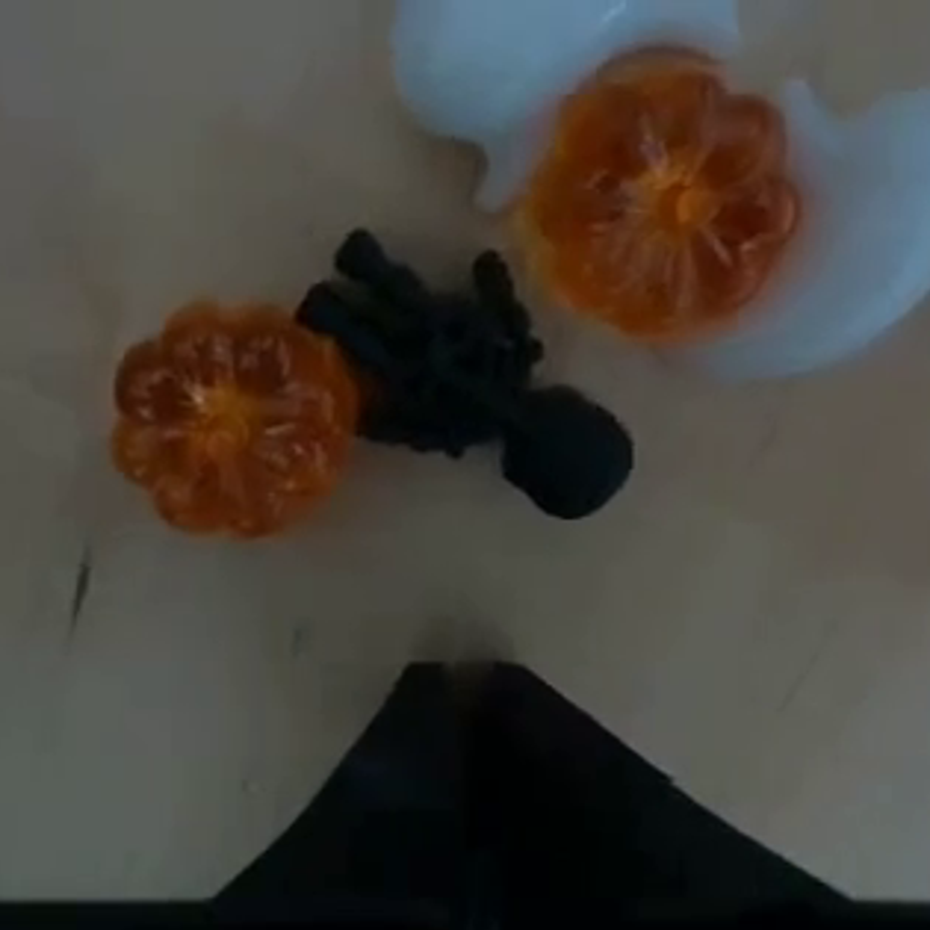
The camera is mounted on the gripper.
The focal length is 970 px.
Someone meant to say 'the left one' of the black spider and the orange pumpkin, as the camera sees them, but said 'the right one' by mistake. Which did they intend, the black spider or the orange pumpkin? the orange pumpkin
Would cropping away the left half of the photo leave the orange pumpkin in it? no
